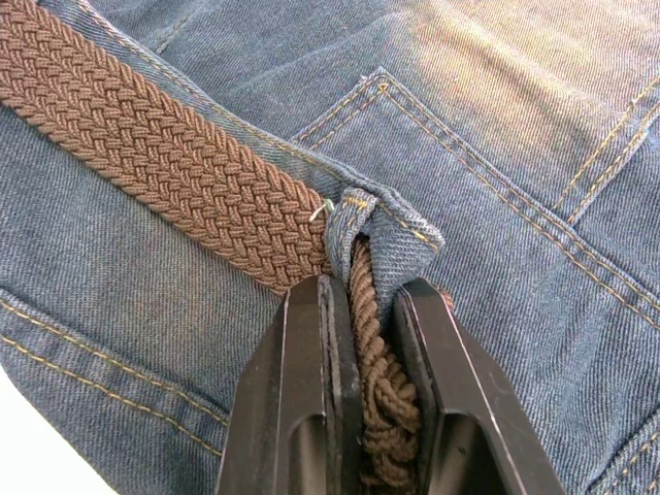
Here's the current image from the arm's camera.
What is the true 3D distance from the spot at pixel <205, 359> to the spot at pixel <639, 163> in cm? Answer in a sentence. They're about 14.3 cm apart.
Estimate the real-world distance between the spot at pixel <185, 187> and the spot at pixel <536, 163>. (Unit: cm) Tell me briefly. Roughly 10.7 cm.
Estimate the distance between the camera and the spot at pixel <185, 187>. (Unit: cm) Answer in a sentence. The depth is 10.4 cm.
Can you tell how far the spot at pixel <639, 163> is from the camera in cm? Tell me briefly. Depth: 12.5 cm.
